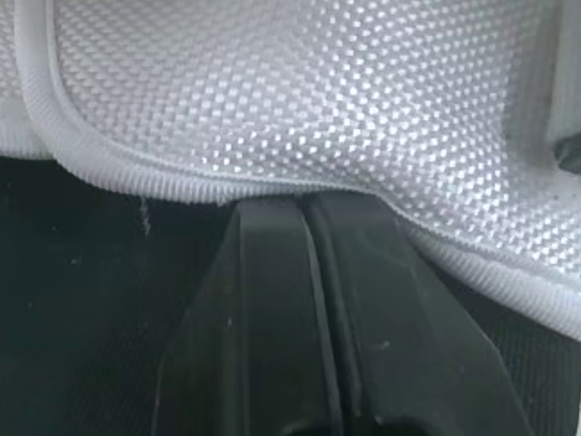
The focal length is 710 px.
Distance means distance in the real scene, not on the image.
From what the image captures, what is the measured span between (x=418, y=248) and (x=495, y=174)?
15 millimetres

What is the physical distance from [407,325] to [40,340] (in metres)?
0.057

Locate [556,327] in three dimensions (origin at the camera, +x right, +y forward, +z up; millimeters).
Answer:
(35, 96, -14)

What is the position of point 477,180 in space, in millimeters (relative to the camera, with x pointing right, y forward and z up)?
(24, 92, 5)

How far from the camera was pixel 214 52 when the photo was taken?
8.9 cm

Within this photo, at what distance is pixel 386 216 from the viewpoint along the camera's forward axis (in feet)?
0.247

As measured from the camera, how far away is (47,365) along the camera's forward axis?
0.096 metres

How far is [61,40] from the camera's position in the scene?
92 millimetres

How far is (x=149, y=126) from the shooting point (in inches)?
3.44

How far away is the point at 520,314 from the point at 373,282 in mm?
38

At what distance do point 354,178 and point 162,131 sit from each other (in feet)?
0.080

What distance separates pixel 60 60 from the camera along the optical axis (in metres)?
0.092

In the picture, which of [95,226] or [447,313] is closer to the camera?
[447,313]

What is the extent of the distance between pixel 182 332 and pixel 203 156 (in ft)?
0.084

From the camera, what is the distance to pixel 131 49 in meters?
0.090

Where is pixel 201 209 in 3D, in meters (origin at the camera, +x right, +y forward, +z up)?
(-0.012, 0.098, 0.001)

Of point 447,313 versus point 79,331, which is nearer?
point 447,313

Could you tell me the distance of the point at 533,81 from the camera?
0.322 ft

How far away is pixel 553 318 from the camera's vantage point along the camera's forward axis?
95mm

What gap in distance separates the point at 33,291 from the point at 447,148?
0.202ft

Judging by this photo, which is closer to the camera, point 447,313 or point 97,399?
point 447,313
